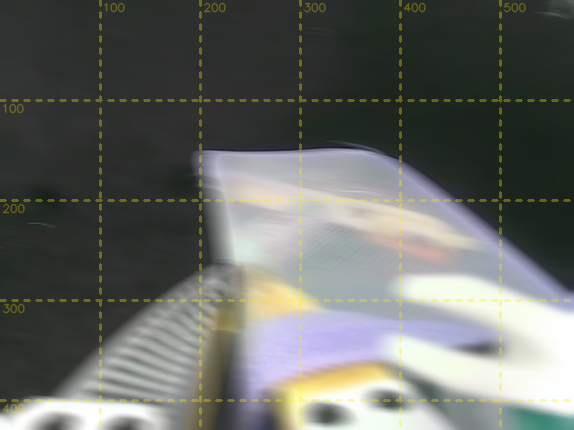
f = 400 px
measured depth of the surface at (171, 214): 30.4 cm
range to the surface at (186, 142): 31.6 cm
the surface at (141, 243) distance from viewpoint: 30.0 cm
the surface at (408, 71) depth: 33.1 cm
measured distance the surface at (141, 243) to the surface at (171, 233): 2.3 cm
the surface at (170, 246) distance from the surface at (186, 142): 8.2 cm
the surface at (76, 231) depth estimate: 30.2 cm
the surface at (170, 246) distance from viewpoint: 30.0 cm
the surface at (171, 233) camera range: 30.1 cm
